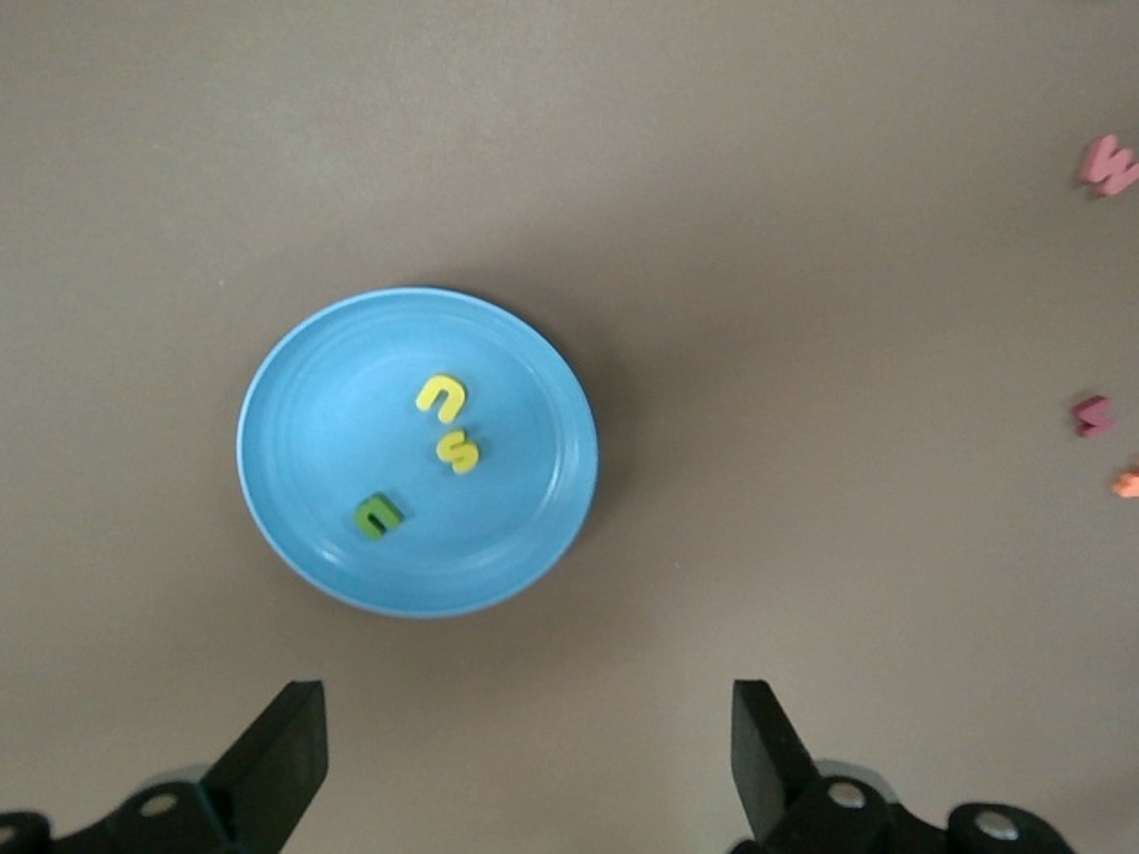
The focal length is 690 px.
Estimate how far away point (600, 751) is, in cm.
50.2
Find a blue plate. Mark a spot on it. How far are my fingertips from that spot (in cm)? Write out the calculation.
Where the fingertips would meet: pixel (531, 695), depth ~ 16.4 cm
Blue plate: pixel (333, 431), depth ~ 39.4 cm
Ahead = object depth - fingertip depth = 39.4 - 16.4 = 23.0 cm
Right of the fingertips ~ -12.8 cm
Down from the fingertips ~ -6.4 cm
Total distance = sqrt(ahead**2 + right**2 + down**2) = sqrt(23.0**2 + (-12.8)**2 + (-6.4)**2) = 27.1 cm
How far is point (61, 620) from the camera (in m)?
0.42
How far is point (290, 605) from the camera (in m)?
0.43
